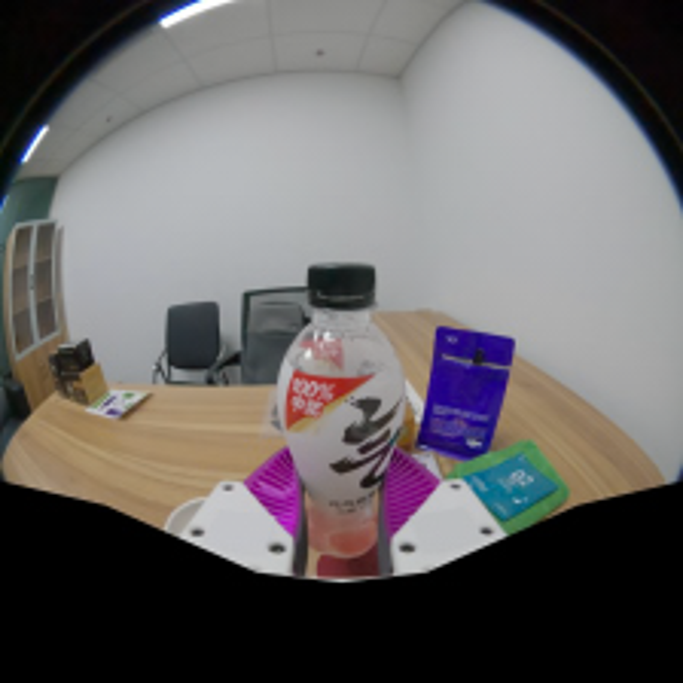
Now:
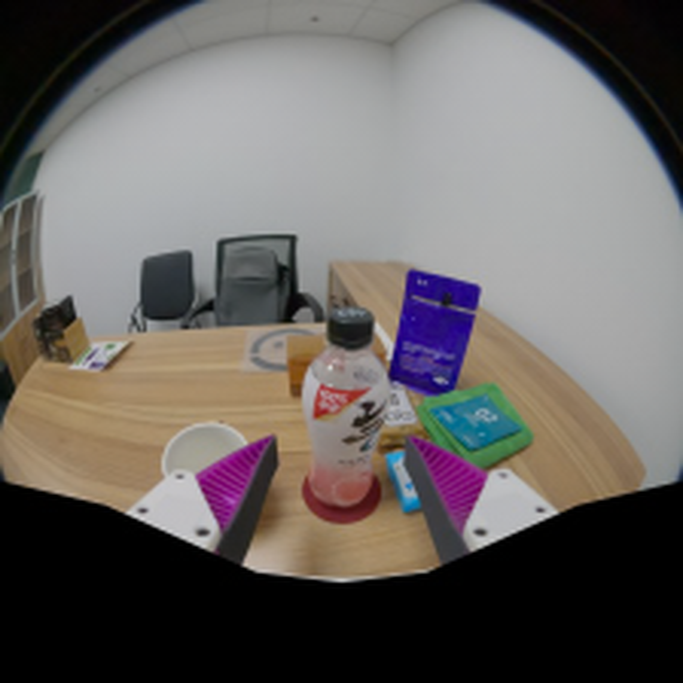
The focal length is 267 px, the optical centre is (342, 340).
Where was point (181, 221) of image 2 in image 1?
[206, 271]
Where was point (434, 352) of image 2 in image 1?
[467, 413]
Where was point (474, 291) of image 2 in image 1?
[507, 344]
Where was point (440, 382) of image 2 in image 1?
[473, 445]
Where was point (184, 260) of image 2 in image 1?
[210, 311]
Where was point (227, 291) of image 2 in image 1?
[253, 344]
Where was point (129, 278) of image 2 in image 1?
[155, 325]
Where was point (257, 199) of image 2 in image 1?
[282, 251]
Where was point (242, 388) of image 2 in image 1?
[260, 454]
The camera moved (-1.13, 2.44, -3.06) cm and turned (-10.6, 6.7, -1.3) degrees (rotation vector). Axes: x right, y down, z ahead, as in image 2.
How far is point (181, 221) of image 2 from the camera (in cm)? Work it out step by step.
Same point in image 1: (206, 271)
Lens distortion: too large to triangulate
Depth by eye ≈ 131.9 cm
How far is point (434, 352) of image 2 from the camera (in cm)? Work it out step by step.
Same point in image 1: (467, 413)
Lens distortion: too large to triangulate
Depth by eye ≈ 41.4 cm
